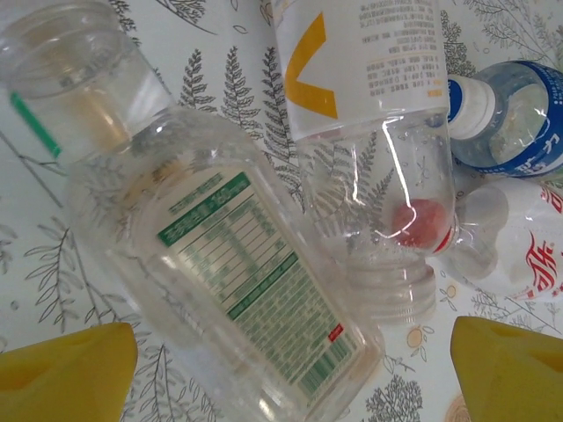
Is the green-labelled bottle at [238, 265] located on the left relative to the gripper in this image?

Yes.

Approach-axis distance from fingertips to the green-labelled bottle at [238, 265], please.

0.3 inches.

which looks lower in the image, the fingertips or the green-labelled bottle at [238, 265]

The fingertips.

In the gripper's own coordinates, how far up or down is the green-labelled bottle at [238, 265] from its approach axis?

Up 0.7 inches.

